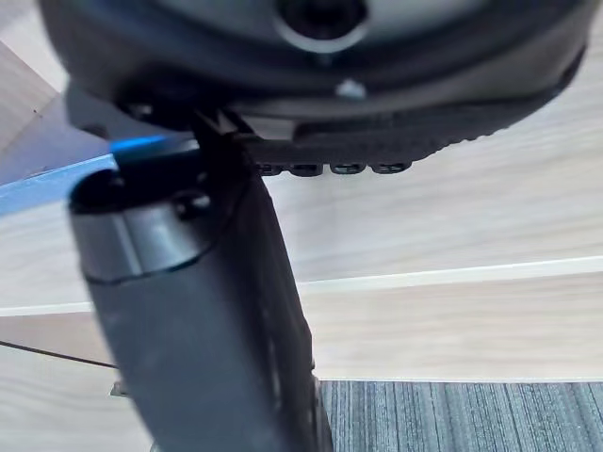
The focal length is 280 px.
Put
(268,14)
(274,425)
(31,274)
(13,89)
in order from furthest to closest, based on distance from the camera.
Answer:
(13,89) → (31,274) → (274,425) → (268,14)

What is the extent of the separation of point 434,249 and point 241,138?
0.110m

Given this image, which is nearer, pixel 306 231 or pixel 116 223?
pixel 116 223

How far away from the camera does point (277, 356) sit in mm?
61

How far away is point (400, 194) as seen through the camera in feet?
0.510

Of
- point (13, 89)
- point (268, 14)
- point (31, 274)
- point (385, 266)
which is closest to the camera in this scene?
point (268, 14)

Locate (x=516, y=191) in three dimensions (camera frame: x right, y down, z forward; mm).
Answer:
(100, -19, 136)

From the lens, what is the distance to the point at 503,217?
0.437 ft

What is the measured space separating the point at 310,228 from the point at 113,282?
120mm

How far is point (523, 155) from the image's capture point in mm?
143

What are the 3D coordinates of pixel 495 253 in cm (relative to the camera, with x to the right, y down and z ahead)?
(8.5, 1.1, 13.0)

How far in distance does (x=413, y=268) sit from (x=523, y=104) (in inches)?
3.68

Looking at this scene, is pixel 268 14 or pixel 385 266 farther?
pixel 385 266

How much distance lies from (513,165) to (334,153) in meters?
0.118

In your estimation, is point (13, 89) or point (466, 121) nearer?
point (466, 121)

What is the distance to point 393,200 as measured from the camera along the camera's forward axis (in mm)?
155

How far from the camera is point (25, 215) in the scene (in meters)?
0.267

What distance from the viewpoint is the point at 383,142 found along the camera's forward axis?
2.65 inches

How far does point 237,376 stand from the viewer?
2.18 inches

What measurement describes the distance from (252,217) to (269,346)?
2.8 centimetres

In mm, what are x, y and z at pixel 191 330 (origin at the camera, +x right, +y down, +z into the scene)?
(-21, 19, 52)

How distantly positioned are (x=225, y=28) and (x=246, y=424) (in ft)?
0.232

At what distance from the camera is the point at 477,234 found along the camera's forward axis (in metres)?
0.134
